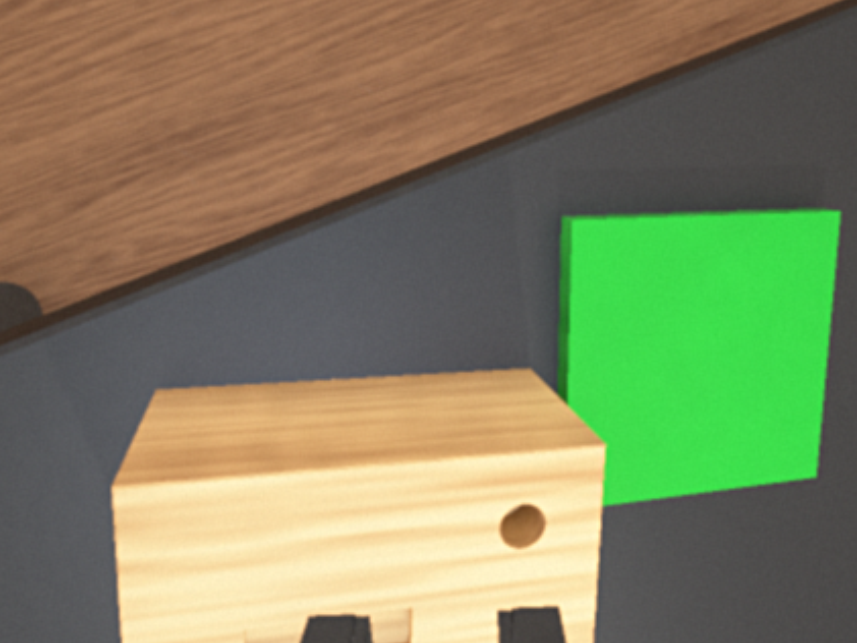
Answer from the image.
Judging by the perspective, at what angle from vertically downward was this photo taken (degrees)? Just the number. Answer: 19
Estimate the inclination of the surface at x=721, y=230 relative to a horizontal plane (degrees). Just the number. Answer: 0
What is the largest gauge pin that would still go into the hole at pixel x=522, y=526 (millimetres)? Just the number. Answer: 10
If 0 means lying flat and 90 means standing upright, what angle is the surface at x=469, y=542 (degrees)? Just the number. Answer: 0
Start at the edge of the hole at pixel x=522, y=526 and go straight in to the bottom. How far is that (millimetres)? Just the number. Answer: 15
